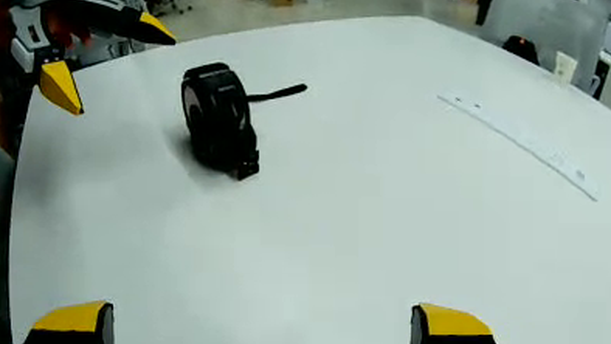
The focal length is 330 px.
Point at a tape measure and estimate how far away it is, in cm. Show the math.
Location: (220, 116)
Opposite edges: (221, 171), (243, 87)
Span in the image = sqrt((243 - 221)**2 + (171 - 87)**2) = 87 px
True span ~ 8.2 cm
Depth = focal length * true span / span in the image = 330 * 8.2 / 87 = 31.1 cm
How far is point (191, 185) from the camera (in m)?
0.295
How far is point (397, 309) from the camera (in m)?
0.190
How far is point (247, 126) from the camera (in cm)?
30.1
